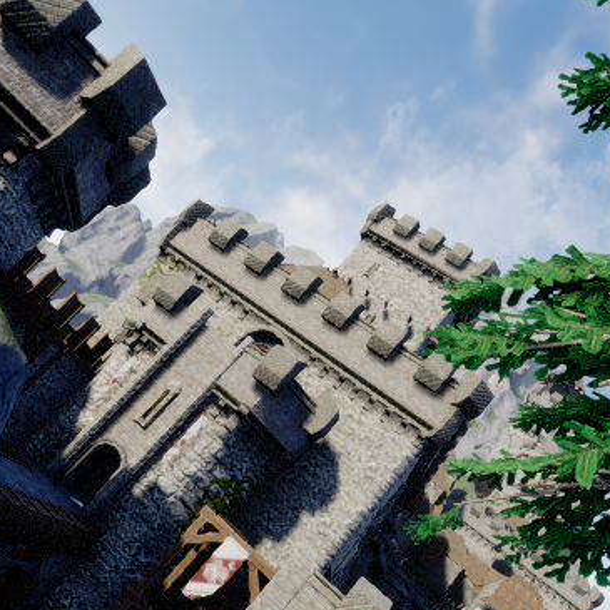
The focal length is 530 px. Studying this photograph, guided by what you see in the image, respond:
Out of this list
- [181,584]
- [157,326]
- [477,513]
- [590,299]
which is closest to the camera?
[590,299]

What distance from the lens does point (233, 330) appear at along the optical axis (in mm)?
31103

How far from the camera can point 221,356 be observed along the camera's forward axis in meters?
25.7

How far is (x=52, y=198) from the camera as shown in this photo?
16.3 m

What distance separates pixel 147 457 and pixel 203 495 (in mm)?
3096

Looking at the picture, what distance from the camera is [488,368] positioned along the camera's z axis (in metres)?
2.30

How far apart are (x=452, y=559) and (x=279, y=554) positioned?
4288cm

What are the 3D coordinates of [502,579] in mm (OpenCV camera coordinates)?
(22537, 31882, 61687)

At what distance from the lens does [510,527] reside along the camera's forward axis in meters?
78.8

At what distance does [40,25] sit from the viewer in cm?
1397

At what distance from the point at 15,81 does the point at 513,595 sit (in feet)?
215

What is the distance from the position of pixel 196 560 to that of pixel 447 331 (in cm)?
2551

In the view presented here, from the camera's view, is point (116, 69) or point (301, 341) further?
point (301, 341)

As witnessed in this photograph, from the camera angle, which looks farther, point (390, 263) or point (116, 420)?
point (390, 263)

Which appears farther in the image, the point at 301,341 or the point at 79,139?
the point at 301,341

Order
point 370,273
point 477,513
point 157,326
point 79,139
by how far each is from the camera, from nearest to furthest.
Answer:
point 79,139 < point 157,326 < point 370,273 < point 477,513

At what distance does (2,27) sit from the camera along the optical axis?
14.1 metres

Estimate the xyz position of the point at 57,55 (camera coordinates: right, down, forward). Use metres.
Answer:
(-6.59, -6.47, 14.41)

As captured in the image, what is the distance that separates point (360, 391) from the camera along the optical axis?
28.8 meters

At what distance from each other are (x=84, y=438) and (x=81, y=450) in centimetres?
62

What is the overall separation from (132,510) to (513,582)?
52610 millimetres

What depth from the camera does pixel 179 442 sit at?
23260mm

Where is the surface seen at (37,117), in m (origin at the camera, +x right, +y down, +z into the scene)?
(-6.97, -4.79, 13.85)
